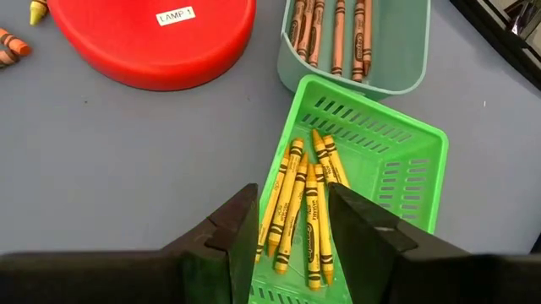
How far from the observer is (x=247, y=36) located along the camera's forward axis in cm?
21.4

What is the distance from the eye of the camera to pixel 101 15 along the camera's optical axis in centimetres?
18.3

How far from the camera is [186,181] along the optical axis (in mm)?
200

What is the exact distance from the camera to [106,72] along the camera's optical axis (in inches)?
7.56

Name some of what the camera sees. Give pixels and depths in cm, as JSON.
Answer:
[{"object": "green basket", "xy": [406, 169], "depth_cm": 21.0}]

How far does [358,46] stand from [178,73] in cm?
15.7

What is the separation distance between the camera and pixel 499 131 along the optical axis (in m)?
0.269

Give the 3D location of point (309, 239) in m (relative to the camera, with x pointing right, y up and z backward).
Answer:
(0.029, -0.064, -0.202)

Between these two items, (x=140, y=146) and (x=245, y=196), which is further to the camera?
(x=140, y=146)

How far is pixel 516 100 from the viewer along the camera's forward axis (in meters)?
0.282

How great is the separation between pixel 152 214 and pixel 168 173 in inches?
1.18

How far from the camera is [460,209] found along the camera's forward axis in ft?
0.798

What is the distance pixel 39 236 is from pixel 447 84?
35.6cm

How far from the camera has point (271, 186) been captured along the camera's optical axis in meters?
0.155

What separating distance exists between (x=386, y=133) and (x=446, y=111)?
105mm

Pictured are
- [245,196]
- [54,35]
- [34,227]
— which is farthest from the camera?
[54,35]

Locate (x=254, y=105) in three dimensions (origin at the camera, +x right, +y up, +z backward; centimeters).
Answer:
(-1.3, 3.8, -22.2)
